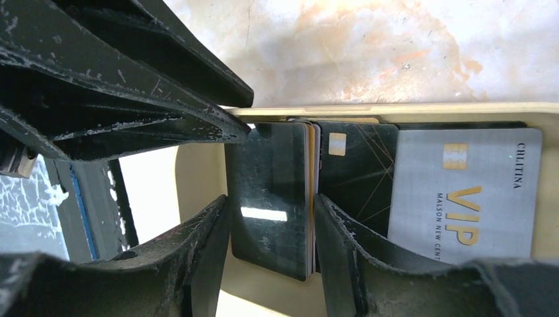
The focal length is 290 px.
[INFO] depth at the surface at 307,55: 15.3 cm
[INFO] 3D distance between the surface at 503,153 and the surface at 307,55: 10.0 cm
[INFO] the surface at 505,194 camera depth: 11.2 cm
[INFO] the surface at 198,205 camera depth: 16.7 cm
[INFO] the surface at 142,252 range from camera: 7.5 cm
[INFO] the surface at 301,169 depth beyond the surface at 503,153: 3.1 cm
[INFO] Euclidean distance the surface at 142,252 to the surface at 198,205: 9.2 cm
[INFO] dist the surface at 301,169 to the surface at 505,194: 8.5 cm
